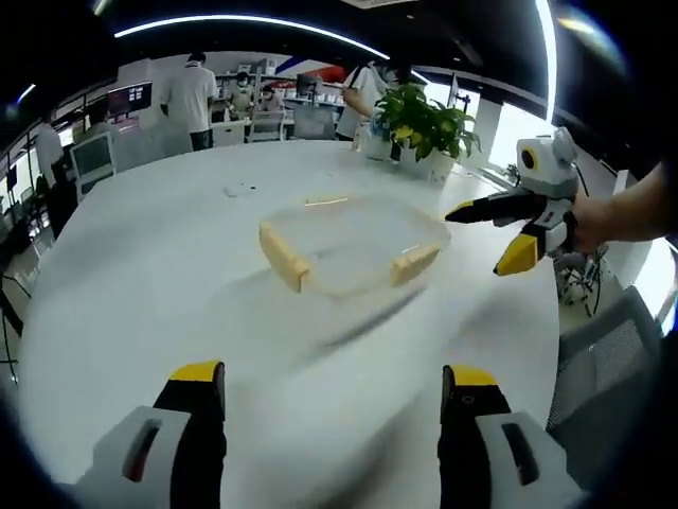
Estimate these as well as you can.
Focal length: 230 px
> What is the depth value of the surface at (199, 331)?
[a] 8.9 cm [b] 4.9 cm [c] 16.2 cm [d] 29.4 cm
c
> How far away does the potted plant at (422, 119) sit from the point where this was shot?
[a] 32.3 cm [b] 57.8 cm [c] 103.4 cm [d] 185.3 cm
b
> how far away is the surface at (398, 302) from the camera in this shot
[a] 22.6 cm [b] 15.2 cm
a
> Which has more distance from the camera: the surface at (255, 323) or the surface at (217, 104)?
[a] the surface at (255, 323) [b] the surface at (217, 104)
b
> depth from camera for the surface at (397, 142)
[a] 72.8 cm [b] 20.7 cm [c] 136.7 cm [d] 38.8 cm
a
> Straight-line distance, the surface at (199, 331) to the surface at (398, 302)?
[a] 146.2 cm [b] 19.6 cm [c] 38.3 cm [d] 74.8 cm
b
